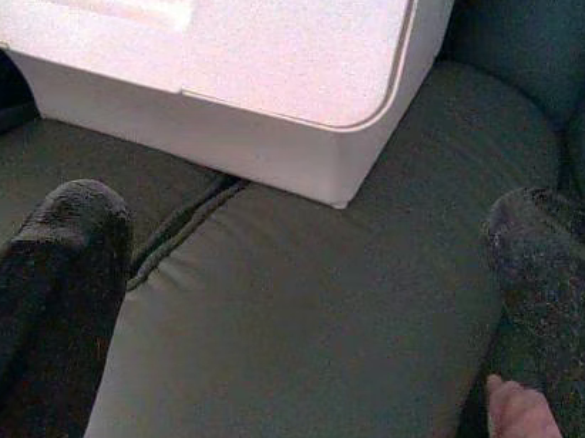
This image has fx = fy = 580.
Q: How far does the camera sit from the spot at (350, 269)? Give it in centimeters. Digits only.
A: 39.2
Q: Looking at this photo, would you say the spot at (525, 300) is nearer to the camera than the white box located at (172, 19)? Reply YES or NO.
A: YES.
Q: The spot at (439, 289) and the spot at (244, 97): which of them is farther from the lens?
A: spot at (439, 289)
Q: Quick check: how far is the spot at (329, 54) from the white box located at (172, 19)? Give it in centimeters. Digits only.
A: 8.8
